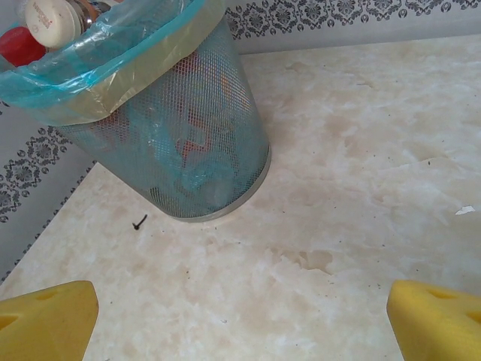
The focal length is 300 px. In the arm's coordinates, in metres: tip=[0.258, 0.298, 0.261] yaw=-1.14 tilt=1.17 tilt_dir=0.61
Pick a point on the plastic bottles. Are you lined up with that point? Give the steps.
Plastic bottles: pixel (19, 46)
Spot straight below the gripper: below the image
Offset right in the image ≈ -0.162 m
Offset up in the image ≈ 0.193 m
Image right, in the arm's axes = (cos(yaw), sin(yaw)) = (cos(-1.14), sin(-1.14)) = (0.418, -0.909)
Image up, in the arm's axes = (-sin(yaw), cos(yaw)) = (0.909, 0.418)
Move = offset right × image right + offset up × image up = -0.162 × (0.418, -0.909) + 0.193 × (0.909, 0.418) = (0.108, 0.228) m
New position = tip + move = (0.258, 0.298) + (0.108, 0.228) = (0.366, 0.526) m
Length of the move = √(0.108² + 0.228²) = 0.252 m
Lined up (within 0.02 m)? 0.252 ≥ 0.02, so no
